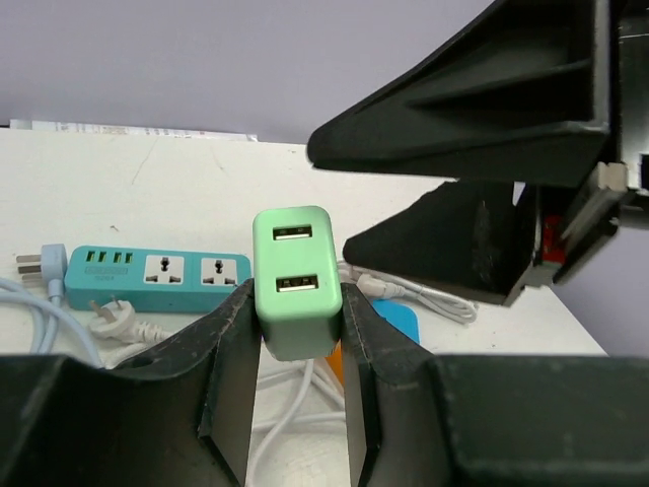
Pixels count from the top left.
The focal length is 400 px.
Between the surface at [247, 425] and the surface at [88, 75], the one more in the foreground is the surface at [247, 425].
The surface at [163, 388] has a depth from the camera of 54 mm.
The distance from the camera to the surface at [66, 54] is 454 mm.
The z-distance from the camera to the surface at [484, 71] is 120 mm.
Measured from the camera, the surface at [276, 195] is 545 mm away.
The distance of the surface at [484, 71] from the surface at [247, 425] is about 127 mm.
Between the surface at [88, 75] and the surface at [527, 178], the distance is 539 mm.
